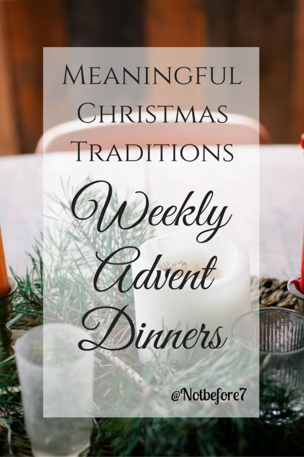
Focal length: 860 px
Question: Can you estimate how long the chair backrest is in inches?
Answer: 13.9 inches.

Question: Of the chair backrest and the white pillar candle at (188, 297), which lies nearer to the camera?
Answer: The white pillar candle.

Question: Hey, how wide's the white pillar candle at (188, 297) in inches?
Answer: 4.2 inches.

